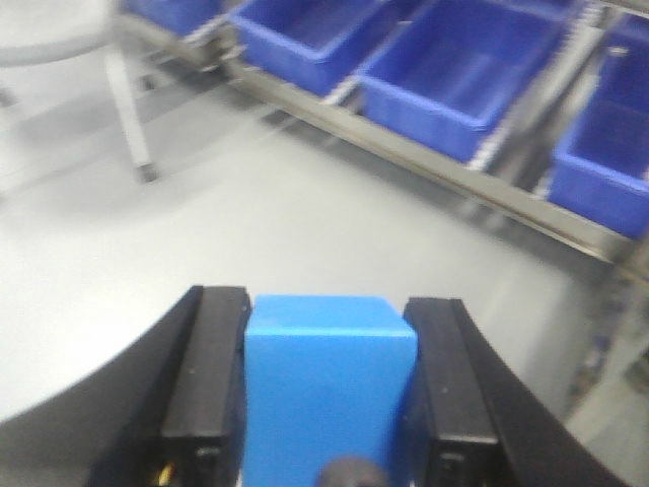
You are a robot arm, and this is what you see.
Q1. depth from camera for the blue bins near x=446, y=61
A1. 1.550 metres

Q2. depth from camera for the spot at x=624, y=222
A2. 1.045 metres

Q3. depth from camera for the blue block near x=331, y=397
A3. 0.108 metres

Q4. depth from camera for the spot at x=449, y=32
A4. 1.564 metres

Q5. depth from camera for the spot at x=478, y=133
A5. 1.173 metres

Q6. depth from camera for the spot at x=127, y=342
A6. 1.165 metres

